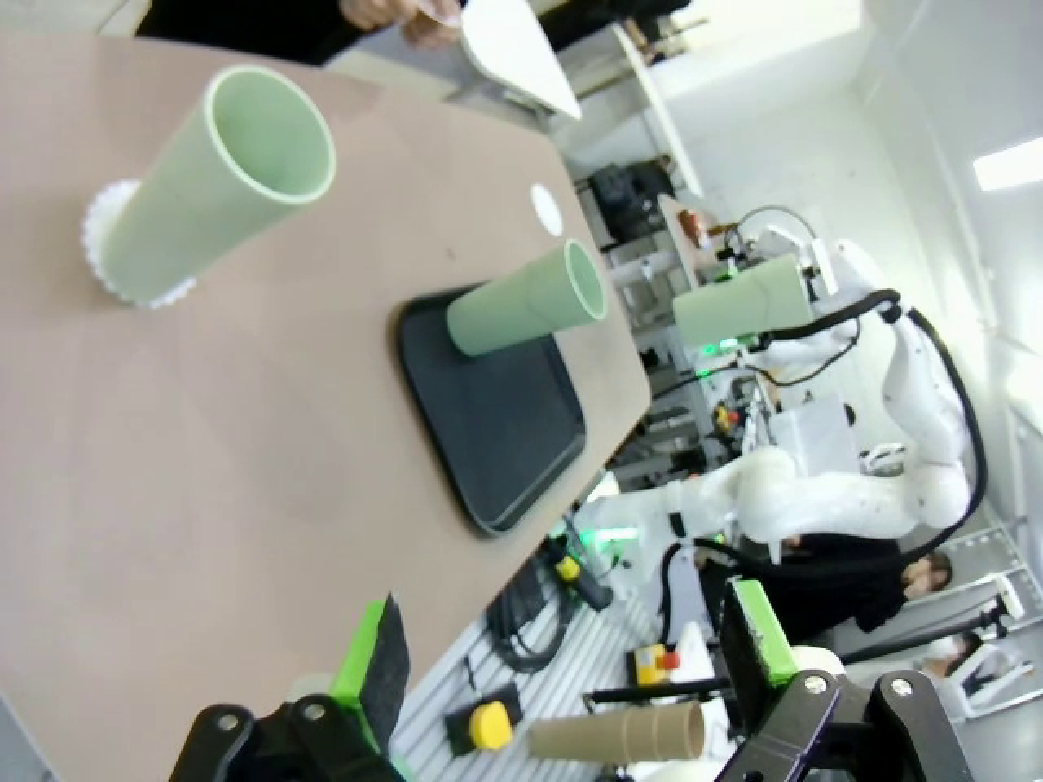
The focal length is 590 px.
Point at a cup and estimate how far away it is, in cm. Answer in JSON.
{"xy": [556, 292], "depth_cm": 56.3}
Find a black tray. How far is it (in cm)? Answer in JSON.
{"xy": [501, 411], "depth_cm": 69.5}
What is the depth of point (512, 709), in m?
0.753
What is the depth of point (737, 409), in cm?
251.8
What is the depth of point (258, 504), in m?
0.383
